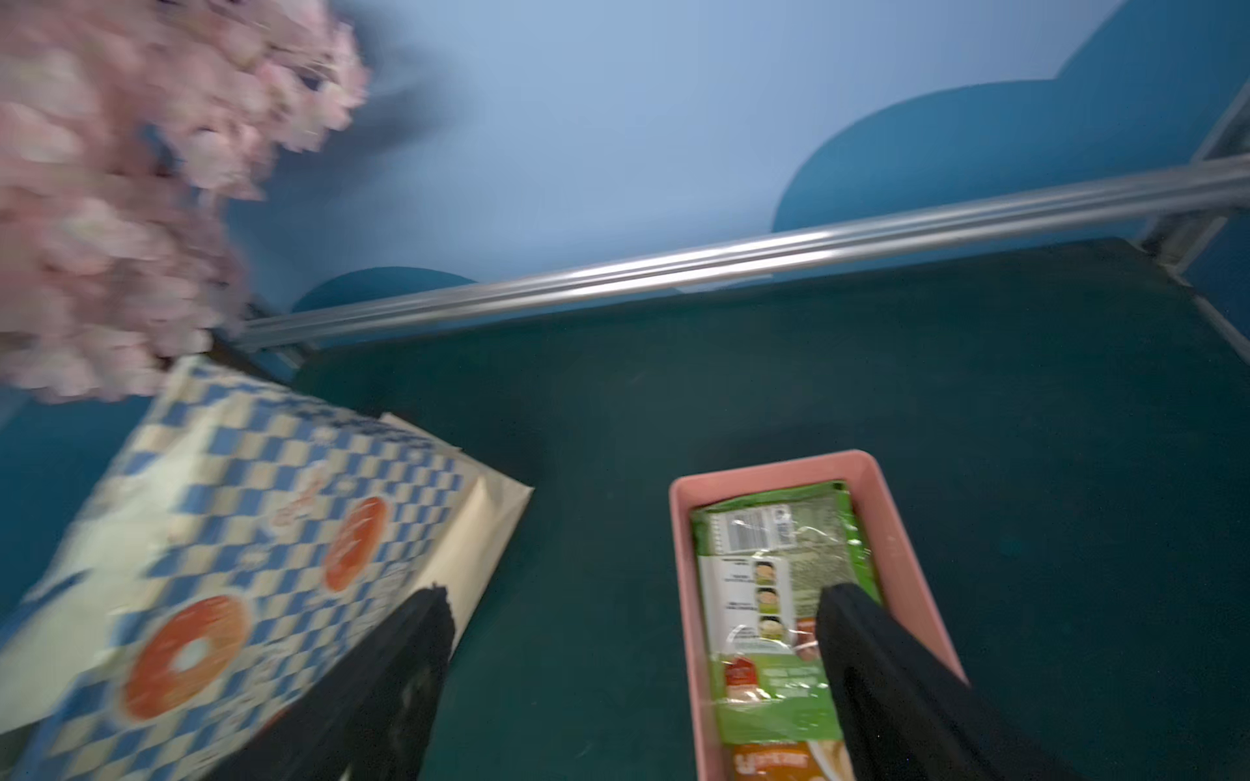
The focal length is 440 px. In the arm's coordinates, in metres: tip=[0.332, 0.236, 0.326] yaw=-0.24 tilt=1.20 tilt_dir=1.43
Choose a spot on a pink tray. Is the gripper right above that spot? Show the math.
Pink tray: at (684, 576)
Going straight down, the gripper lands at: (740, 742)
Offset right in the image ≈ -0.021 m
Offset up in the image ≈ 0.087 m
Image right, in the arm's axes = (cos(yaw), sin(yaw)) = (cos(-0.24), sin(-0.24)) = (0.971, -0.238)
Image up, in the arm's axes = (-sin(yaw), cos(yaw)) = (0.238, 0.971)
Move = offset right × image right + offset up × image up = -0.021 × (0.971, -0.238) + 0.087 × (0.238, 0.971) = (0.000, 0.089) m
New position = tip + move = (0.332, 0.236) + (0.000, 0.089) = (0.332, 0.325) m
Length of the move = √(0.000² + 0.089²) = 0.089 m
Lined up (within 0.02 m)? 0.089 ≥ 0.02, so no
